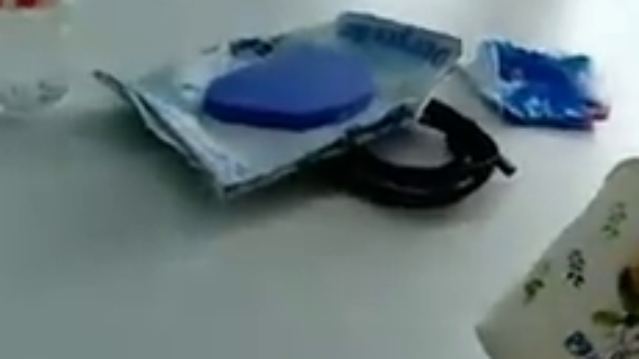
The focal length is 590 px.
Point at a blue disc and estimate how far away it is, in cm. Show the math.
Pixel: (306, 84)
Endpoints: (209, 87), (373, 87)
Span in the image = 373 - 209 = 164 px
Actual span ~ 9.3 cm
Depth = focal length * actual span / span in the image = 590 * 9.3 / 164 = 33.5 cm
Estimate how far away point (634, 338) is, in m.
0.154
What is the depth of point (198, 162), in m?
0.249
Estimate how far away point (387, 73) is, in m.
0.352
